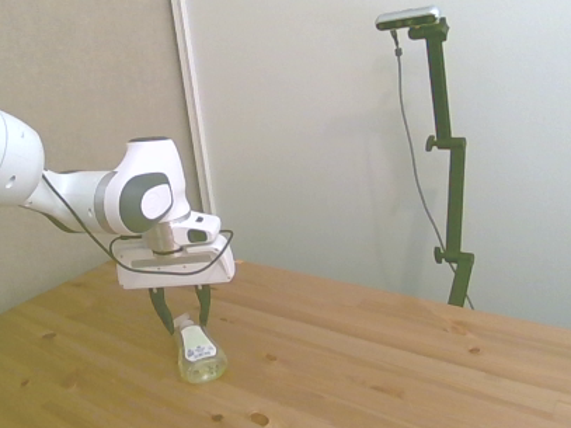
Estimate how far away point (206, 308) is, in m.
0.93
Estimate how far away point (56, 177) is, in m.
0.81
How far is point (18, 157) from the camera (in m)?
0.59
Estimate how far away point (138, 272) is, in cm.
92.9
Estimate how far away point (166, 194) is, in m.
0.82
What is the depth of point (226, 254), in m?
0.89
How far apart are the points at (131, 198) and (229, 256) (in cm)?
21.2
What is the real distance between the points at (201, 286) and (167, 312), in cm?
8.6
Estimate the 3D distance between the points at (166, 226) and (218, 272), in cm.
11.8
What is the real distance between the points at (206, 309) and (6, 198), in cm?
43.5
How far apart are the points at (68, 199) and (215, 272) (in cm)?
26.3
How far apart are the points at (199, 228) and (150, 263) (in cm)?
11.5
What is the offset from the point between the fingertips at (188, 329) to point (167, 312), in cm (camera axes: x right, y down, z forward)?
-3.6, -3.1, -0.6
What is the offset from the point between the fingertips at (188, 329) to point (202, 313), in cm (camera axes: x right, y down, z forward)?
2.6, -3.3, -2.7
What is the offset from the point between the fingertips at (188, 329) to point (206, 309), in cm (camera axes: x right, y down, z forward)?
3.3, -4.1, -3.0
